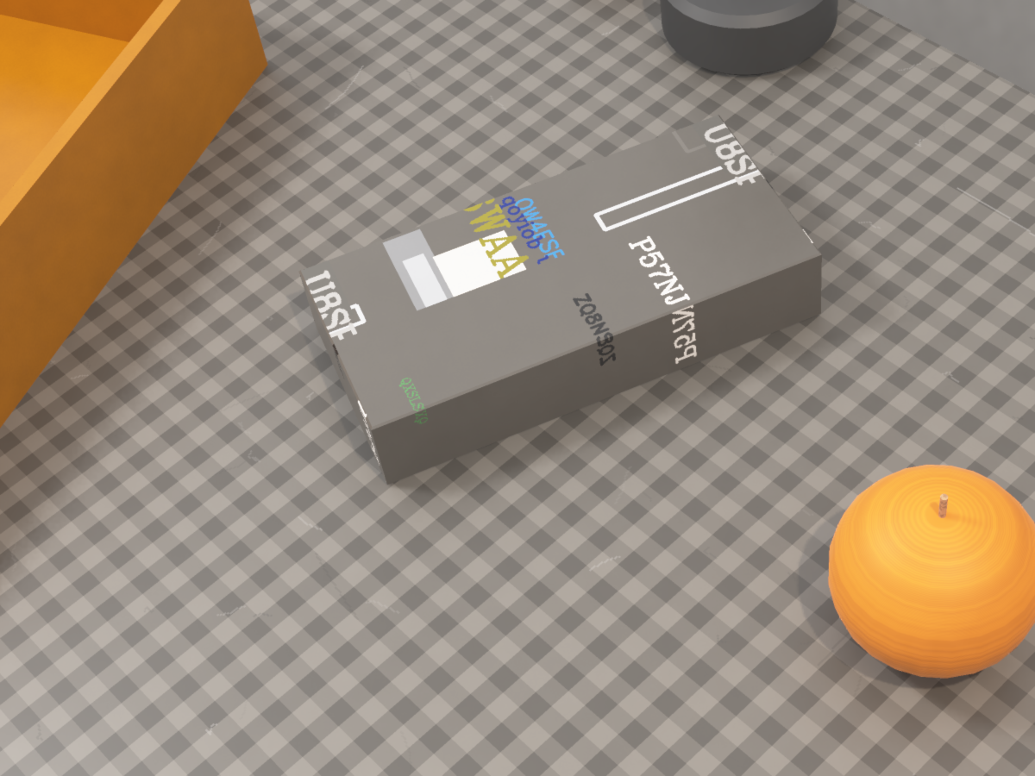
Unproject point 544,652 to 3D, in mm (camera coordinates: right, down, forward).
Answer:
(10, 95, 651)

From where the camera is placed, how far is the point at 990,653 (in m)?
0.592

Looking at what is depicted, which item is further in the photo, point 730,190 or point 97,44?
point 97,44

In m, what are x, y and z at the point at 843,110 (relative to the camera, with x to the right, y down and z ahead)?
(0.145, -0.124, 0.807)

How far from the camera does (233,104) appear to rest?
0.854 meters

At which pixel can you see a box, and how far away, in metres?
(561, 295), 0.709 metres

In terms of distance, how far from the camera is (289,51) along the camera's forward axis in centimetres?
87.9

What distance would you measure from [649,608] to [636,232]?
6.21 inches

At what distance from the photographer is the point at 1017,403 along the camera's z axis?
2.280ft

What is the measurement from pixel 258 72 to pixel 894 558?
0.428 metres

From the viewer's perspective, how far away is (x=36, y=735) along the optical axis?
0.654 metres

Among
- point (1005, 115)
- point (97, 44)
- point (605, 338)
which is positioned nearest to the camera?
point (605, 338)

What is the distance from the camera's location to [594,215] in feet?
2.406

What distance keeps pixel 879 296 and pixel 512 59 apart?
224 millimetres

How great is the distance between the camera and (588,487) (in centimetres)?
69.4

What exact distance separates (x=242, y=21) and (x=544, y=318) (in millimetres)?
245

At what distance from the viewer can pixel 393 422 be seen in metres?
0.680

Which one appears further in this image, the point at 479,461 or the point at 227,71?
the point at 227,71
